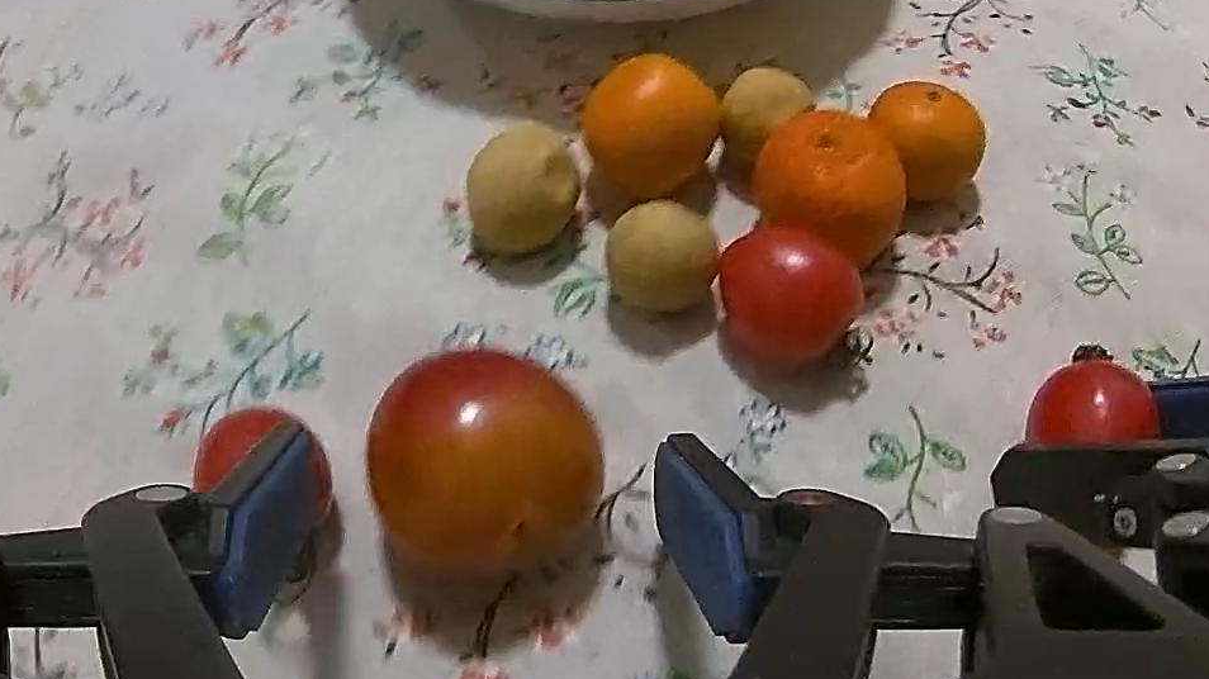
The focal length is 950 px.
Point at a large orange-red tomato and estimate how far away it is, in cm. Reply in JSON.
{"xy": [486, 456], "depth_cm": 15.5}
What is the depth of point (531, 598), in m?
0.172
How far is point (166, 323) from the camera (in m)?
0.220
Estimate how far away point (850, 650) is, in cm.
6.9
